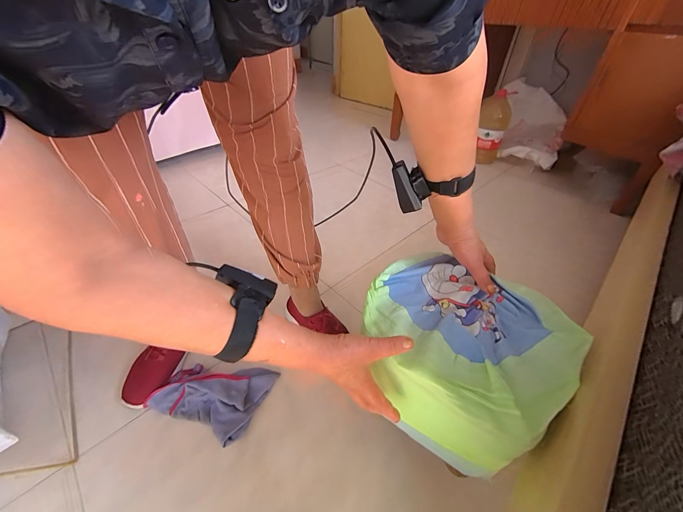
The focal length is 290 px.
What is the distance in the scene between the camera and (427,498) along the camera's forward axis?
0.469 meters

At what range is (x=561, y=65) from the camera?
1465 millimetres

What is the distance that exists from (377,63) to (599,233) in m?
1.828

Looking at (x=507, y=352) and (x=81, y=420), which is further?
(x=81, y=420)

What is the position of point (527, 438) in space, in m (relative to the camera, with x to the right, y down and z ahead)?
(0.205, 0.202, 0.318)

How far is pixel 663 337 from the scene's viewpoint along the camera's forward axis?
358 mm

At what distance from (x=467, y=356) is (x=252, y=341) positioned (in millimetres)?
284

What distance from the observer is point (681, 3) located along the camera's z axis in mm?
861

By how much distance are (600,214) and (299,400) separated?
4.431 ft

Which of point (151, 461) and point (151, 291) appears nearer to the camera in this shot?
point (151, 291)

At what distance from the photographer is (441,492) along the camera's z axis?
18.66 inches

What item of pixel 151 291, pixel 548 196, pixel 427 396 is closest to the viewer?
pixel 151 291

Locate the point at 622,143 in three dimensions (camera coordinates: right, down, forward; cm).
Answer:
(113.1, -45.3, 116.2)

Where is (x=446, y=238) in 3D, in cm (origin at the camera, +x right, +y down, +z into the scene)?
(17.0, -2.8, 46.9)

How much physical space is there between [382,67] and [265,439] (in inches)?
92.42

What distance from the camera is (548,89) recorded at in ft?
5.045

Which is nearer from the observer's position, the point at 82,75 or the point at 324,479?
the point at 82,75

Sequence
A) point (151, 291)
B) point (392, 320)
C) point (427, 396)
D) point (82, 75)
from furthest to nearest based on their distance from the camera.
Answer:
1. point (392, 320)
2. point (427, 396)
3. point (151, 291)
4. point (82, 75)

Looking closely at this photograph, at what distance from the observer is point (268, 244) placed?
0.604 m

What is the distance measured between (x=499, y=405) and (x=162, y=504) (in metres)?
0.528

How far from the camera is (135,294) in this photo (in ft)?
0.725

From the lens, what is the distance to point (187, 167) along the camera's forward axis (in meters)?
1.256

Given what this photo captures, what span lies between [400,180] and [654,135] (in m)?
1.292
